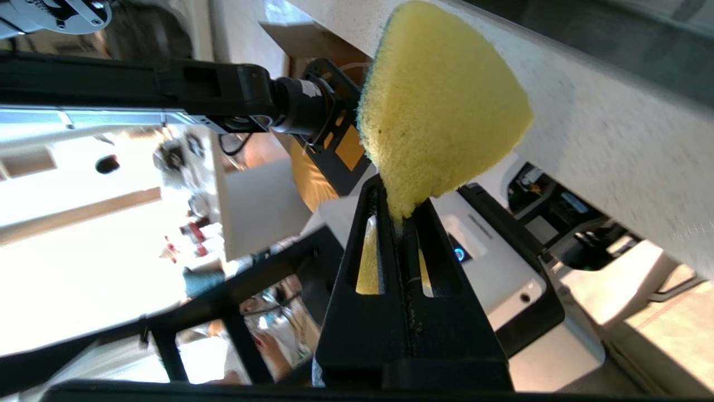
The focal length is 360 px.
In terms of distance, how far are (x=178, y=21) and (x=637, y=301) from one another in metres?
1.535

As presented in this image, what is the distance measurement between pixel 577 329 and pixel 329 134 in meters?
0.439

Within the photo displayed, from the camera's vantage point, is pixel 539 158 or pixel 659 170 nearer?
pixel 659 170

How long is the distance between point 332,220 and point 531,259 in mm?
274

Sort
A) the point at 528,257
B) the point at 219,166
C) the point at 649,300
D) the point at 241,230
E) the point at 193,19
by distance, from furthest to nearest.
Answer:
the point at 241,230, the point at 219,166, the point at 193,19, the point at 649,300, the point at 528,257

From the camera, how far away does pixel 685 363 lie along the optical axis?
3.388 feet

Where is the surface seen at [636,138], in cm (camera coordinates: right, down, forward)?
(21.6, -4.7, 27.5)

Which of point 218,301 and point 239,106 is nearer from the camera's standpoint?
point 218,301

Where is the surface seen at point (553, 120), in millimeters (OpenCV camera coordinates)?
(176, -72, 321)

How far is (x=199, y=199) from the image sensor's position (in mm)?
1681

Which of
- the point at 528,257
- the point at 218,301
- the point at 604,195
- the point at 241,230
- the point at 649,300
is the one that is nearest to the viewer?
the point at 218,301

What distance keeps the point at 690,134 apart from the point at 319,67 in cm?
50.1

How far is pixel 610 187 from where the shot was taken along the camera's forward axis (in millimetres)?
301

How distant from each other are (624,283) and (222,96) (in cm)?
104.6

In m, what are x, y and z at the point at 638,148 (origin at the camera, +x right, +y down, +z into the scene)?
(0.219, -0.040, 0.277)

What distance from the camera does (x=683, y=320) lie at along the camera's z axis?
1.019 metres

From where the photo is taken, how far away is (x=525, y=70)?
32.8 cm

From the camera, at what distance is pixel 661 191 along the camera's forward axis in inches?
10.79

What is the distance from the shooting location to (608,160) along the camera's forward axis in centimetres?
29.6

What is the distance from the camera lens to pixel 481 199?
20.36 inches

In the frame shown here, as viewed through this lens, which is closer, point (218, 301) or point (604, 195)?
point (218, 301)

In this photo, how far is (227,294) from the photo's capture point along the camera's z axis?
0.264 metres

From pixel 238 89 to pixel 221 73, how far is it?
28 mm
